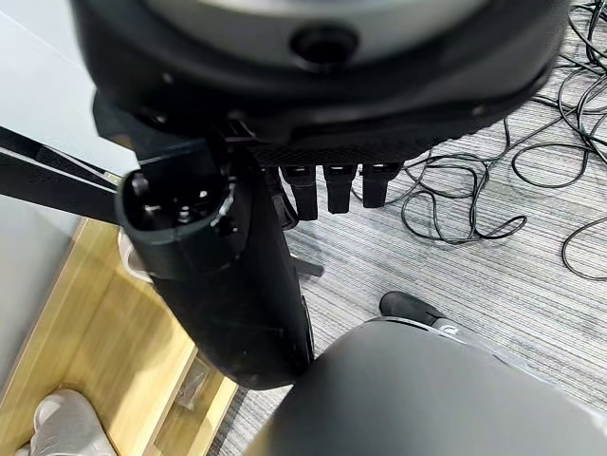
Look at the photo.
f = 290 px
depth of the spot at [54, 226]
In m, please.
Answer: 0.441
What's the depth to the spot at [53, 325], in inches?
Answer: 18.4
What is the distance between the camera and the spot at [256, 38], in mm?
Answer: 42
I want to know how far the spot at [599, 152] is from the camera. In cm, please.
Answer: 48.2
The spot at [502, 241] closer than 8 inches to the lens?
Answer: no
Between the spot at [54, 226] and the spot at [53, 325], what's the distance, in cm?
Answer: 16.4
